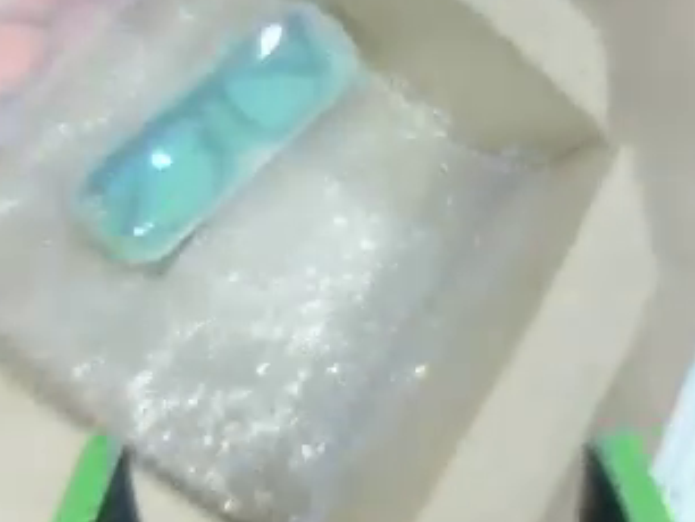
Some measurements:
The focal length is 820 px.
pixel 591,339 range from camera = 16 inches
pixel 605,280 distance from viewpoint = 16 inches
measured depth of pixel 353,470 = 16 inches
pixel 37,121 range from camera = 15 inches
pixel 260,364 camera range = 16 inches
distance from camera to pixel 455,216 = 18 inches
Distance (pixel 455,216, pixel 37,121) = 9 inches
